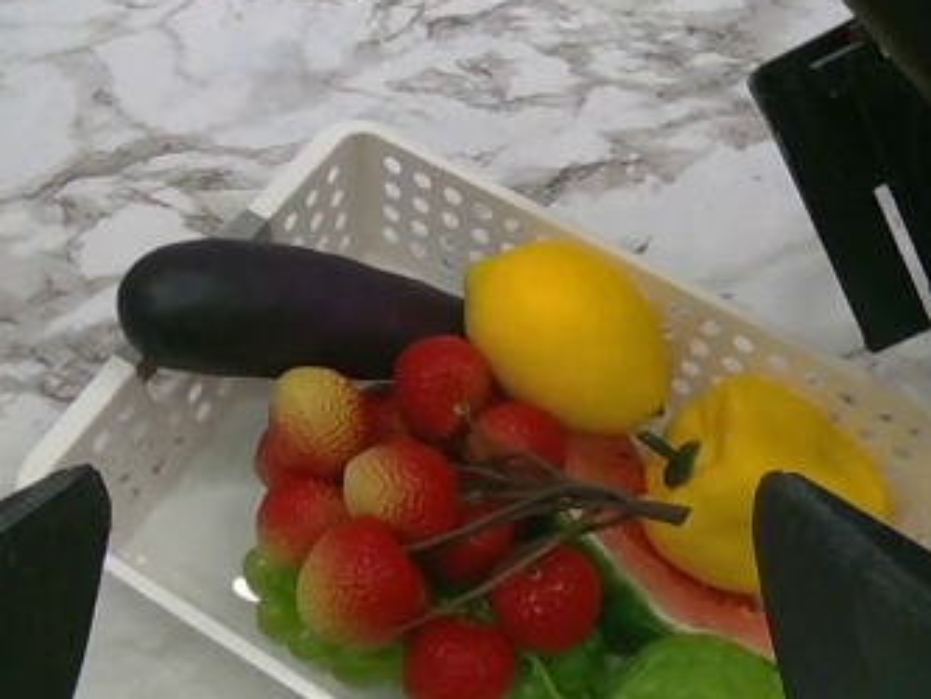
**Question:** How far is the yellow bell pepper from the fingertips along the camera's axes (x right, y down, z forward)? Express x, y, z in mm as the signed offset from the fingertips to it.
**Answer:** (105, 8, 256)

